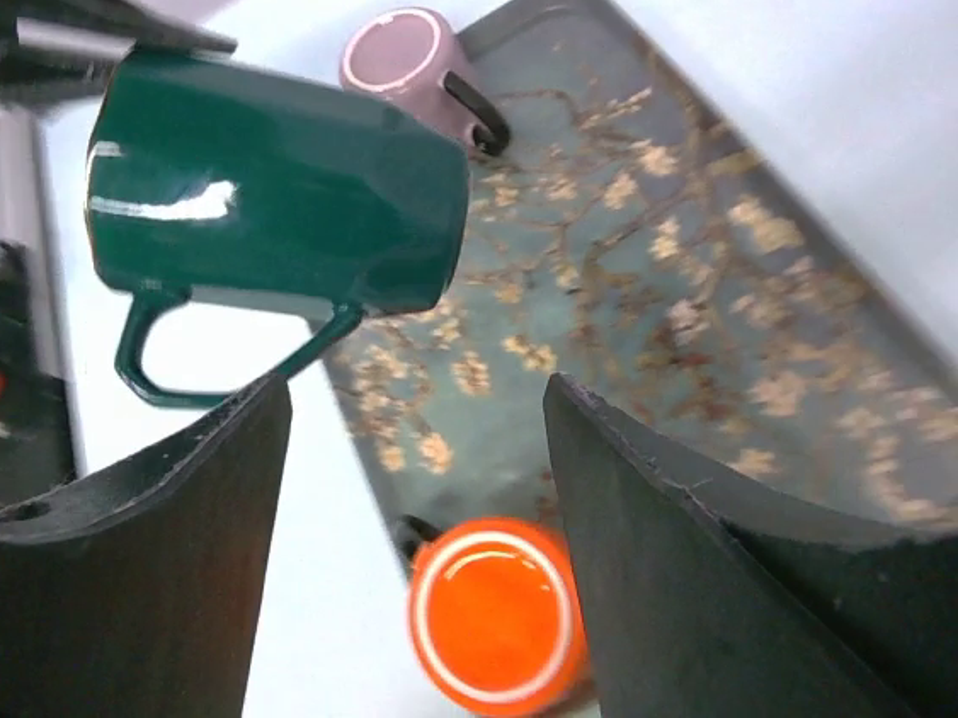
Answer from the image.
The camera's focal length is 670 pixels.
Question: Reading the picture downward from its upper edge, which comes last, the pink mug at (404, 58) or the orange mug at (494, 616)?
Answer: the orange mug

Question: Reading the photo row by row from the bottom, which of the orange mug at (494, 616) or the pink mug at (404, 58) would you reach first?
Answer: the orange mug

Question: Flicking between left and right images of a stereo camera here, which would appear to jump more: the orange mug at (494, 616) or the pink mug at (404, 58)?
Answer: the orange mug

